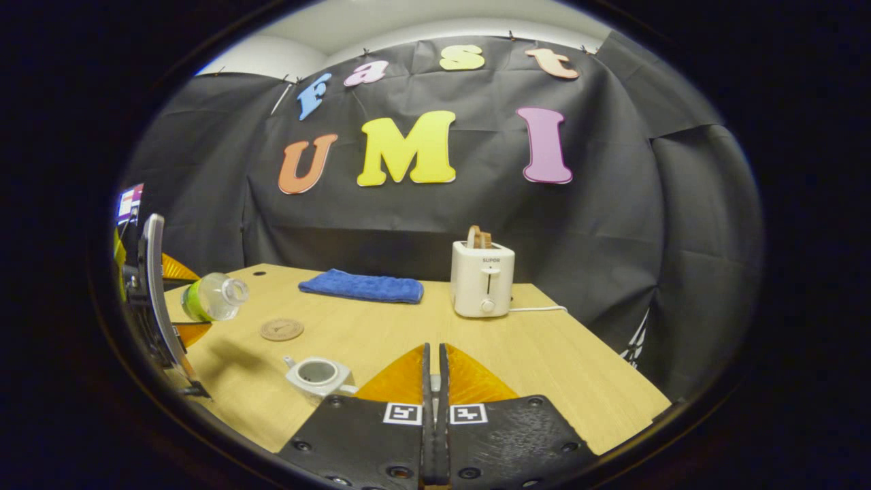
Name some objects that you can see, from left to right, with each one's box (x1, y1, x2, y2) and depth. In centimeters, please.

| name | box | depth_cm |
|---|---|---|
| round wooden coaster | [261, 318, 304, 341] | 31.0 |
| orange letter | [278, 134, 338, 194] | 74.6 |
| blue towel | [299, 269, 423, 304] | 58.7 |
| yellow letter | [357, 111, 456, 186] | 63.5 |
| white toaster | [450, 241, 515, 317] | 43.2 |
| purple letter | [516, 108, 572, 184] | 53.3 |

